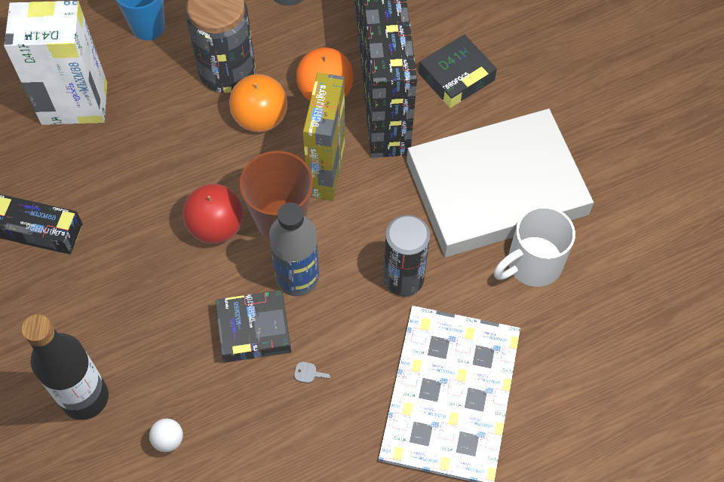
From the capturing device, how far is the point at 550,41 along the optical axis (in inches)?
63.44

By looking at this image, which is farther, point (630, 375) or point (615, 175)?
point (615, 175)

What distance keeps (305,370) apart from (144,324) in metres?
0.215

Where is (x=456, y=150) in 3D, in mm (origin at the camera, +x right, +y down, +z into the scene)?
(127, -122, 1486)

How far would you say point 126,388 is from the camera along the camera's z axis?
4.508 ft

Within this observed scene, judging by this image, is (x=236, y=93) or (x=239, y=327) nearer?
(x=239, y=327)

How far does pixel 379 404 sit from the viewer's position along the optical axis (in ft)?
4.487

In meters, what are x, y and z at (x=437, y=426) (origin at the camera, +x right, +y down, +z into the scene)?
(0.092, 0.226, 1.344)

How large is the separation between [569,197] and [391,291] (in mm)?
266

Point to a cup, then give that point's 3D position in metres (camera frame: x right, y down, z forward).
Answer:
(274, 186), at (-0.115, -0.072, 1.460)

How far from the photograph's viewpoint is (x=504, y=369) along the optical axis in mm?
1377

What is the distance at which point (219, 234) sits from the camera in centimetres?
141.7

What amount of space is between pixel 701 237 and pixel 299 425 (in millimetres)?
588

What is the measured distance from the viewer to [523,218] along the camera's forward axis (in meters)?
1.386

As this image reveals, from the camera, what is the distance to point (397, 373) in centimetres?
137.5

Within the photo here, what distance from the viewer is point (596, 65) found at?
62.72 inches

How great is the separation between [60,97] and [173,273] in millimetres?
286

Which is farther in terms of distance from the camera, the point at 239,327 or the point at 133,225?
the point at 133,225
